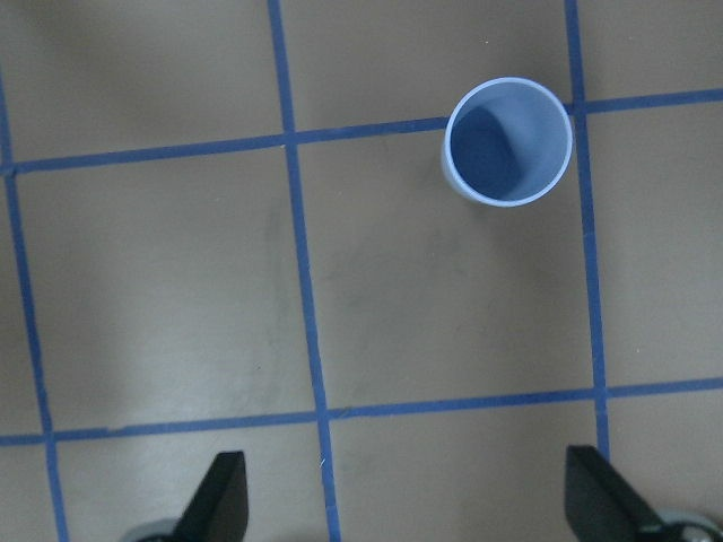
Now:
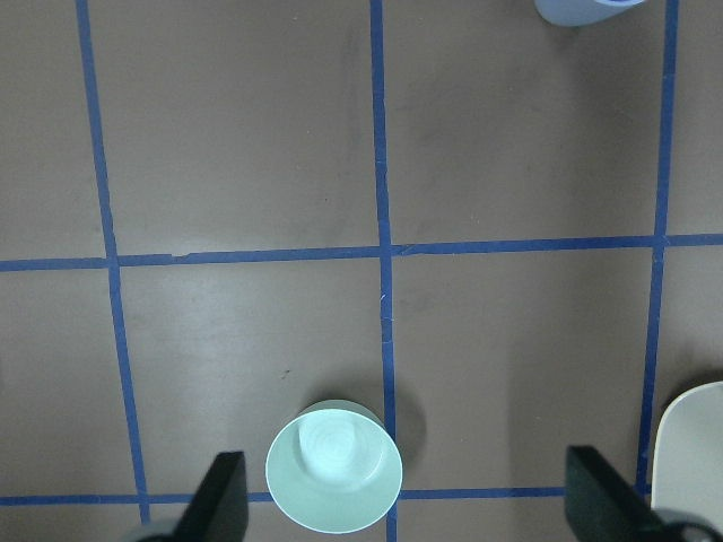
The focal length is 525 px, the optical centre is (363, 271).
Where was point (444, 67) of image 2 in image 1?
[367, 236]
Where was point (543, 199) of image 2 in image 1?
[477, 357]
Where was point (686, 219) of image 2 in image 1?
[623, 370]
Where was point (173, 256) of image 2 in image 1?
[109, 430]
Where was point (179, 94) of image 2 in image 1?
[109, 273]
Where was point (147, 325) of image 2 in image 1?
[85, 500]
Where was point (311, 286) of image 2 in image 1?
[249, 454]
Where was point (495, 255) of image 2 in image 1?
[433, 415]
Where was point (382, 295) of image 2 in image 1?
[322, 459]
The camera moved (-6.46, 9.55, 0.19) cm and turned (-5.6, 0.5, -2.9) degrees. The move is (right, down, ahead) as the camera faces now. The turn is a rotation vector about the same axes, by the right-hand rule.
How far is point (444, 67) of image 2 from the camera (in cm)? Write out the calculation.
In image 1: (367, 236)
Lens distortion: small
With the camera's turn undone = (367, 236) rotated by (5.6, -0.5, 2.9) degrees = (366, 184)
Parallax in y = 184 - 67 = 117 px
Pixels from centre = 184 - 271 = -87 px
Depth = (focal length × move down - pixels from centre × move ahead) / parallax = (525 × 9.55 - (-87) × 0.19) / 117 = (5013.75 - (-16.53)) / 117 = 5030.28 / 117 = 43.0 cm
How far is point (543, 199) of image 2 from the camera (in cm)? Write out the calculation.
In image 1: (477, 357)
Lens distortion: small
With the camera's turn undone = (477, 357) rotated by (5.6, -0.5, 2.9) degrees = (468, 310)
Parallax in y = 310 - 199 = 111 px
Pixels from centre = 310 - 271 = 39 px
Depth = (focal length × move down - pixels from centre × move ahead) / parallax = (525 × 9.55 - 39 × 0.19) / 111 = (5013.75 - 7.41) / 111 = 5006.34 / 111 = 45.1 cm
